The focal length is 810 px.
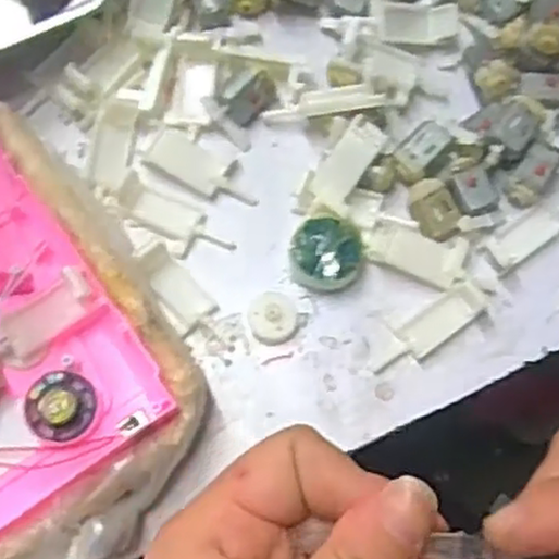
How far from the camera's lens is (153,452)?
32.4cm

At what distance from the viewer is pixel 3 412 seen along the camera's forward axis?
0.335 metres

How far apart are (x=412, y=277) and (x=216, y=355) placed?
0.097m

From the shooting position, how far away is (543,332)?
1.203 feet

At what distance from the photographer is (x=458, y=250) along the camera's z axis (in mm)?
367

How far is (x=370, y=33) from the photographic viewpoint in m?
0.384

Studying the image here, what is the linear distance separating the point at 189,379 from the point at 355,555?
0.152 meters

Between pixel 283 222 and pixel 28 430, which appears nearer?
pixel 28 430

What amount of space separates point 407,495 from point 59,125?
0.900ft

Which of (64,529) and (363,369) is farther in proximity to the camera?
(363,369)

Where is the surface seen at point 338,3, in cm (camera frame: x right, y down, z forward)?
(2.9, -13.5, 40.2)

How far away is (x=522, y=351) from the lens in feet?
1.198

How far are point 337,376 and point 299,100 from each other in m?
0.132

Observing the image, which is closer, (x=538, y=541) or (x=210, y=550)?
(x=538, y=541)

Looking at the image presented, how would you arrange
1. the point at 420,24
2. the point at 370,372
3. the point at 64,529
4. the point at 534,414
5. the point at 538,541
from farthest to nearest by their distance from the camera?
the point at 534,414
the point at 420,24
the point at 370,372
the point at 64,529
the point at 538,541

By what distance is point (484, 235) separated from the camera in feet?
1.219

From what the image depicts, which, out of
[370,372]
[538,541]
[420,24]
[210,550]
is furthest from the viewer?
[420,24]

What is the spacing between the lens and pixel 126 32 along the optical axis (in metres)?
0.397

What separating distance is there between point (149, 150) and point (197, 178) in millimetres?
26

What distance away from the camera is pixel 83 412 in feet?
1.077

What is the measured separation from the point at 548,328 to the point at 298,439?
0.190m

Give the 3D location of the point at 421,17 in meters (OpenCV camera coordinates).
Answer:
(0.071, -0.130, 0.404)

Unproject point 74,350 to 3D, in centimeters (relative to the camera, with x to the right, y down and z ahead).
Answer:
(-8.4, 2.9, 33.7)
